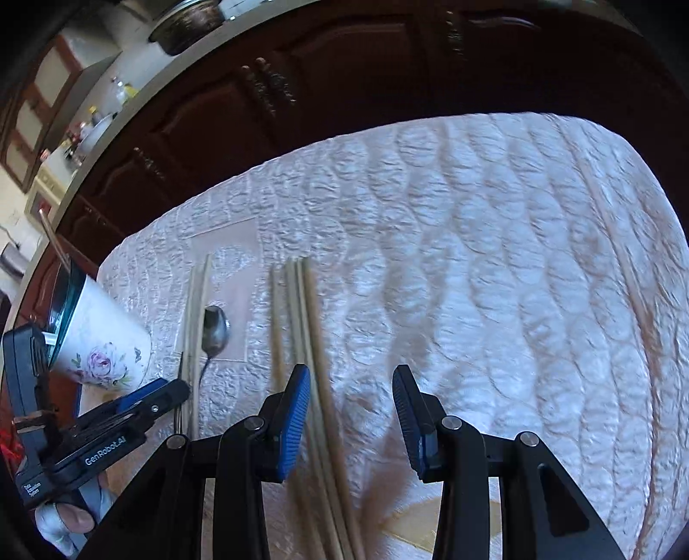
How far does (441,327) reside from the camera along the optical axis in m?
0.161

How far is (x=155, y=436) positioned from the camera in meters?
0.193

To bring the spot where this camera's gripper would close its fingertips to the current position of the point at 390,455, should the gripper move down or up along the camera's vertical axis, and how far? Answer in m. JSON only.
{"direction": "down", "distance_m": 0.049}

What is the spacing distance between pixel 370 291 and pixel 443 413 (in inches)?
4.68

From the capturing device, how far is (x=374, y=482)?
0.130 meters

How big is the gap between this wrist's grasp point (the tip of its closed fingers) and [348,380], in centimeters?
3.7

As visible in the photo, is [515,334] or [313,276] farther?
[313,276]

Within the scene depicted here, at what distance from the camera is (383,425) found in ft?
0.467

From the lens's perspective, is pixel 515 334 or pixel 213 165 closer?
pixel 515 334

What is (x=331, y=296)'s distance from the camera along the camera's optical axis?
0.199 meters

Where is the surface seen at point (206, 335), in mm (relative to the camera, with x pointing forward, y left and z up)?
(218, 129, -26)

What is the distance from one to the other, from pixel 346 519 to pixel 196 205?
33.4 cm

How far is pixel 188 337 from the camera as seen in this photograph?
0.230 metres

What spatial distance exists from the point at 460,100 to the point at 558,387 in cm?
64.2

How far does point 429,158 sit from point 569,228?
0.125 meters

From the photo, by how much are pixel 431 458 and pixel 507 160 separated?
0.216 metres

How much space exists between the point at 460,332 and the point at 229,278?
212 millimetres

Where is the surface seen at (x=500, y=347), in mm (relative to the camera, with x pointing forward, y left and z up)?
(141, -93, -25)

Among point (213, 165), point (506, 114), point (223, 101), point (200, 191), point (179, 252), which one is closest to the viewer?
point (506, 114)

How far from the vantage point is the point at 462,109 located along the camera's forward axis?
1.516 ft

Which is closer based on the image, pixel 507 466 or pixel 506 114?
pixel 507 466

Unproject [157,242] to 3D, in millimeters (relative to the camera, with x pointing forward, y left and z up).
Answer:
(285, 256, 86)

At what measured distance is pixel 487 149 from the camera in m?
0.168

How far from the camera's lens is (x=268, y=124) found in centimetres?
51.4

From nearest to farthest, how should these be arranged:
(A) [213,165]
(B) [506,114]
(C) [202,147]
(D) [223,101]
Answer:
(B) [506,114], (D) [223,101], (C) [202,147], (A) [213,165]

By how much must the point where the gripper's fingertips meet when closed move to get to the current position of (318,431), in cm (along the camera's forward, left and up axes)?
(2.4, 1.9, -4.2)

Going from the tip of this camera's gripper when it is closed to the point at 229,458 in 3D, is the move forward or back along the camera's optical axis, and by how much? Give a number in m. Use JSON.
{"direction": "back", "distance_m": 0.068}
